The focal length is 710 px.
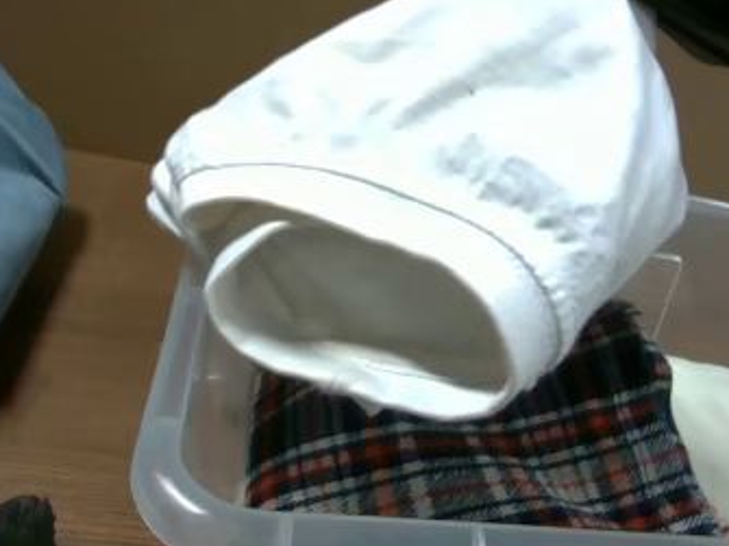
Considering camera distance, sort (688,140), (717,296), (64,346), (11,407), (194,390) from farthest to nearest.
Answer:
(688,140)
(717,296)
(64,346)
(11,407)
(194,390)

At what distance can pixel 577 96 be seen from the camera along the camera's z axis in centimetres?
16.2

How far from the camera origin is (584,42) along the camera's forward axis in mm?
168

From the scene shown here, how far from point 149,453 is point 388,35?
117 millimetres

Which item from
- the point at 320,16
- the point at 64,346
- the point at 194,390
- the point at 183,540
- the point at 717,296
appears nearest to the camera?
the point at 183,540

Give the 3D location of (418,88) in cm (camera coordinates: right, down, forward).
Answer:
(1.3, -4.5, 17.1)

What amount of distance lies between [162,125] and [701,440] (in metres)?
0.462

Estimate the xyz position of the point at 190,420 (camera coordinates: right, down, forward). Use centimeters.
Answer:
(-4.1, 3.5, 16.8)

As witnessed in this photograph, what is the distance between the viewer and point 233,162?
18.1 centimetres

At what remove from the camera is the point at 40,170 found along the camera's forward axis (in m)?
0.436

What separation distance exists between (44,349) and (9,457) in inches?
3.08

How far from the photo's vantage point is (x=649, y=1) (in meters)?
0.190

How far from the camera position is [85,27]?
0.542 metres

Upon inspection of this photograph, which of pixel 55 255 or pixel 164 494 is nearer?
pixel 164 494

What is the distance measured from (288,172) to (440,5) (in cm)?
5.9

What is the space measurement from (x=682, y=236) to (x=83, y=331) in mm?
352

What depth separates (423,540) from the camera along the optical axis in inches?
5.82

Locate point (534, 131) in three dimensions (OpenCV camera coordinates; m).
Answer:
(0.039, -0.032, 0.161)

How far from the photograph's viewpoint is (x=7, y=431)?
318mm

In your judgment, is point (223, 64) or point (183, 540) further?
point (223, 64)

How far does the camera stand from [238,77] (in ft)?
1.862

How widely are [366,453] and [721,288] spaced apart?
311mm

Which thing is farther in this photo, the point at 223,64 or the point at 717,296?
the point at 223,64
